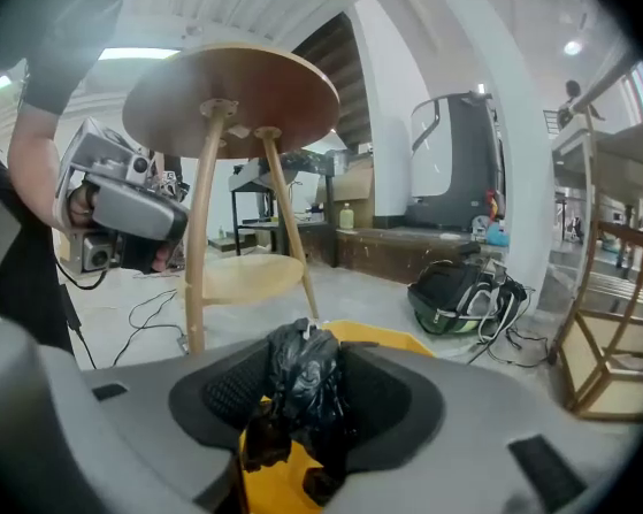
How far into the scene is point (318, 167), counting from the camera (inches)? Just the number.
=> 43.6
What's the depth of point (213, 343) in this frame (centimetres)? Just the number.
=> 54.2
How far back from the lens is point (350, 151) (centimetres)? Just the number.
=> 231.5
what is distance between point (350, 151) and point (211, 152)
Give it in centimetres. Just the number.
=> 251.4
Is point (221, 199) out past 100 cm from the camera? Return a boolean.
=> true
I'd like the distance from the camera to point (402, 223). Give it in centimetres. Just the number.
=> 143.2
